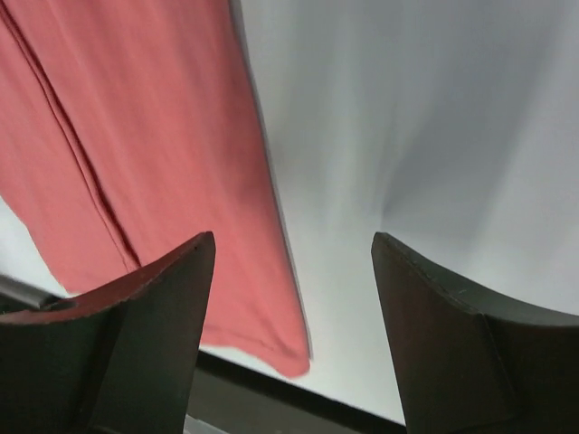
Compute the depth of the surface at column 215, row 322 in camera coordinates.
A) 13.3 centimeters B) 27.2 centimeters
B
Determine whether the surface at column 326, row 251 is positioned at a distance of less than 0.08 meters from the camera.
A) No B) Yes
A
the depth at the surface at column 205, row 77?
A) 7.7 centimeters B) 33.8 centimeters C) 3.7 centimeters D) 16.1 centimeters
D
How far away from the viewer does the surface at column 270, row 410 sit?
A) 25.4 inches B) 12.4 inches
B
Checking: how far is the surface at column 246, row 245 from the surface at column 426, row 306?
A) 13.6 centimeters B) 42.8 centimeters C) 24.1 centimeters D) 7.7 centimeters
A
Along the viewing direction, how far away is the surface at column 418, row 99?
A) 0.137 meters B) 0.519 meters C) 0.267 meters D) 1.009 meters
A
